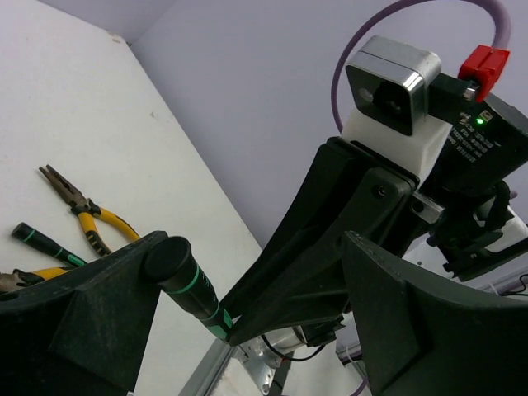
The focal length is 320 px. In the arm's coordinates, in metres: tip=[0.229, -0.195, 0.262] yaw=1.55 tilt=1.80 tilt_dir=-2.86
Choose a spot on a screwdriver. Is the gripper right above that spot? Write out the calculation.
Screwdriver: pixel (45, 241)
Going straight down, the gripper lands: left of the picture
Gap right in the picture ≈ -0.049 m, after correcting for the viewing angle (in raw pixels, the point is right of the landing spot)
Gap up in the picture ≈ 0.161 m
Picture right, in the arm's axes = (cos(yaw), sin(yaw)) = (cos(1.55), sin(1.55)) = (0.021, 1.000)
Picture up, in the arm's axes = (-sin(yaw), cos(yaw)) = (-1.000, 0.021)
Move = gap right × picture right + gap up × picture up = -0.049 × (0.021, 1.000) + 0.161 × (-1.000, 0.021) = (-0.162, -0.046) m
Target = tip + move = (0.229, -0.195) + (-0.162, -0.046) = (0.067, -0.241) m
Distance to move = √((-0.162)² + (-0.046)²) = 0.168 m
Lined up (within 0.02 m)? 0.168 ≥ 0.02, so no
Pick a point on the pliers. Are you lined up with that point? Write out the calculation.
Pliers: pixel (83, 207)
Going straight down, the gripper lands: left of the picture
Gap right in the picture ≈ -0.046 m, after correcting for the viewing angle (in raw pixels, the point is right of the landing spot)
Gap up in the picture ≈ 0.239 m
Picture right, in the arm's axes = (cos(yaw), sin(yaw)) = (cos(1.55), sin(1.55)) = (0.021, 1.000)
Picture up, in the arm's axes = (-sin(yaw), cos(yaw)) = (-1.000, 0.021)
Move = gap right × picture right + gap up × picture up = -0.046 × (0.021, 1.000) + 0.239 × (-1.000, 0.021) = (-0.240, -0.041) m
Target = tip + move = (0.229, -0.195) + (-0.240, -0.041) = (-0.011, -0.236) m
Distance to move = √((-0.240)² + (-0.041)²) = 0.243 m
Lined up (within 0.02 m)? 0.243 ≥ 0.02, so no
